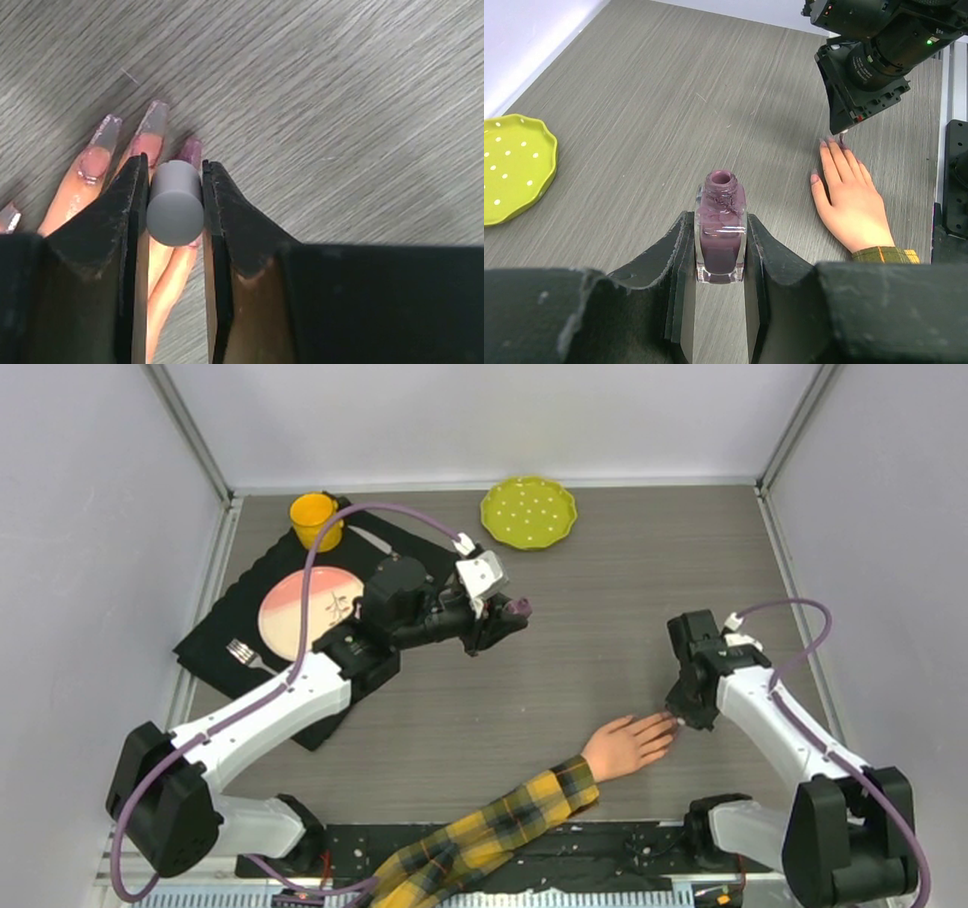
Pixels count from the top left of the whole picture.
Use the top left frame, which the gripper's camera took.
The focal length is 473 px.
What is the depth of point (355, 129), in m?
0.184
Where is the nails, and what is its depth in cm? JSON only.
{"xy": [153, 118], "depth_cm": 16.6}
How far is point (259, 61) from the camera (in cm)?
17.0
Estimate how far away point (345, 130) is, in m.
0.184
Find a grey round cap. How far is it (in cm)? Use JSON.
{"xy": [175, 203], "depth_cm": 12.5}
